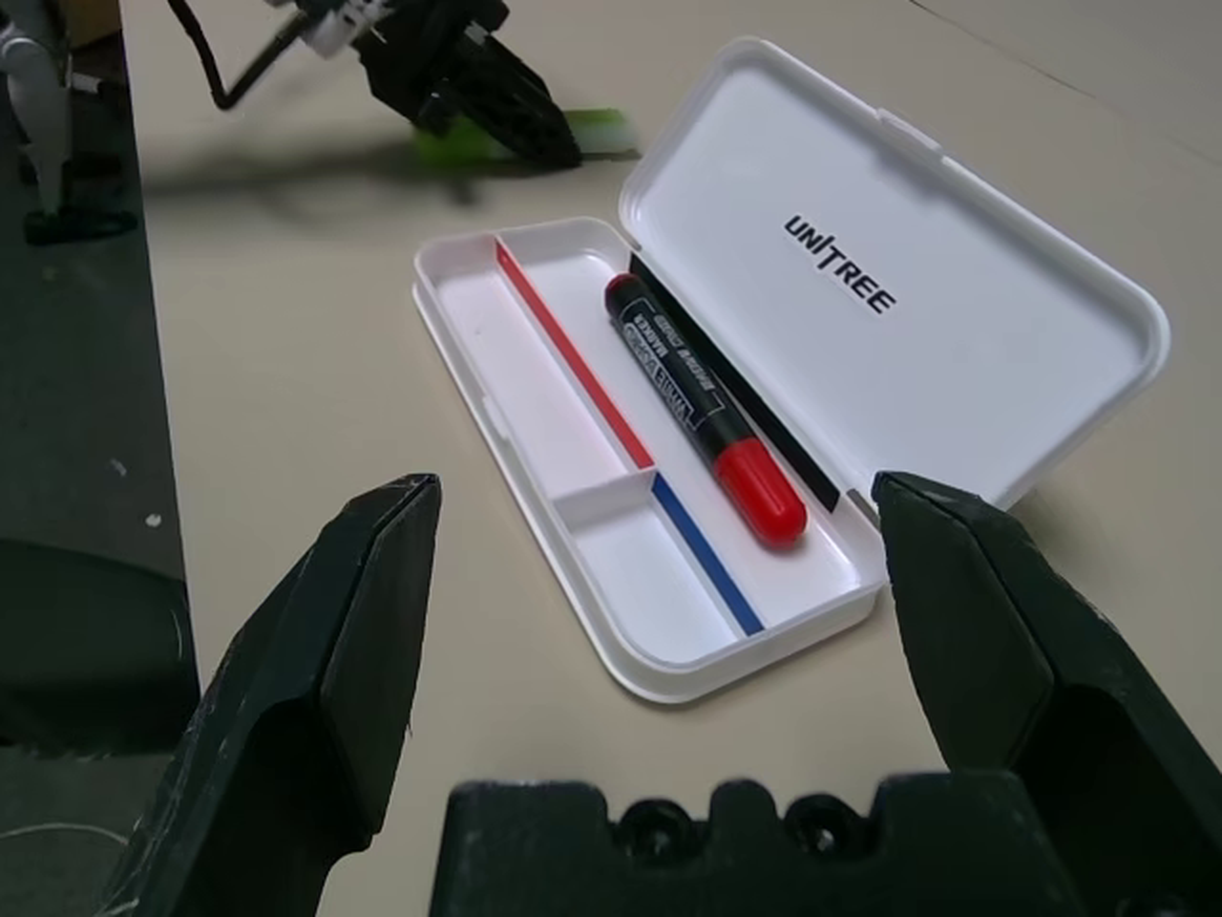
Input: Quick check: width of the marker? Use a full sentence.
Output: Width-wise, the marker comes in at 1.7 centimeters.
Input: Tell me the distance from the viewpoint to the marker. Use a full sentence.
Output: From where the picture was taken, the marker is about 23.4 centimeters away.
